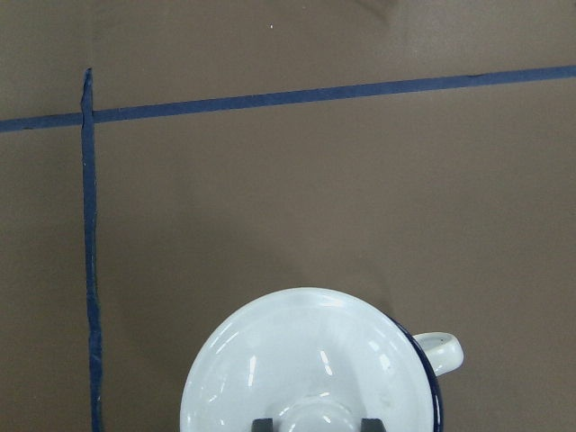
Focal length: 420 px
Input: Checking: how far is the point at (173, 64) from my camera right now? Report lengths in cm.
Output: Approximately 32.8 centimeters.
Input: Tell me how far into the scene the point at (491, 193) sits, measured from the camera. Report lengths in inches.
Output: Approximately 12.4 inches.
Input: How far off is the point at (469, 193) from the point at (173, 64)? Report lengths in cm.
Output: Approximately 24.9 centimeters.
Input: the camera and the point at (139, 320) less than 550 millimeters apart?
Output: Yes.
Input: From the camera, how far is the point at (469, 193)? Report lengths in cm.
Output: Approximately 31.4 centimeters.
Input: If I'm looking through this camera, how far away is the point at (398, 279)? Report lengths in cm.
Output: Approximately 30.7 centimeters.
